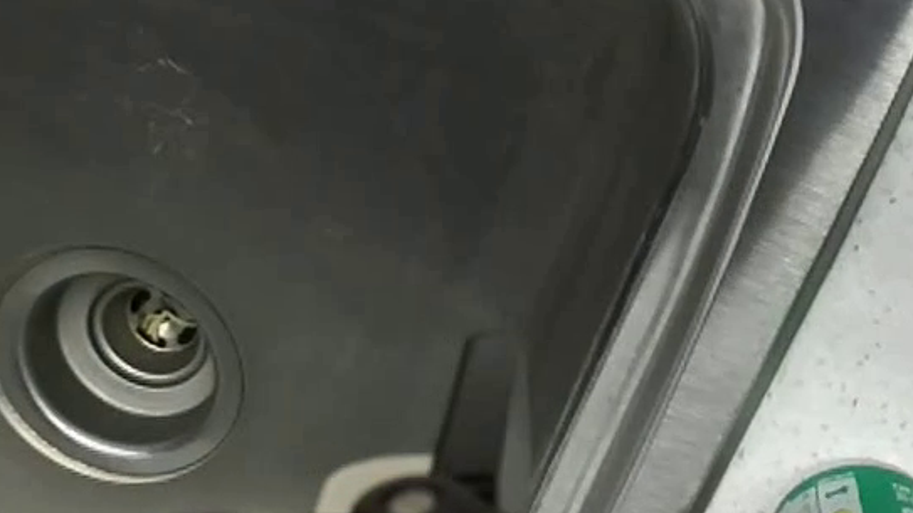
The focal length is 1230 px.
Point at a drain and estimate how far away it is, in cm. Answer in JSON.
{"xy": [110, 347], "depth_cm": 53.7}
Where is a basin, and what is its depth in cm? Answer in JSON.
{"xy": [199, 24], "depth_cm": 46.6}
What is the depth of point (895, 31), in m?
0.331
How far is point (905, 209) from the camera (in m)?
0.366
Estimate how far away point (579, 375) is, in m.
0.373
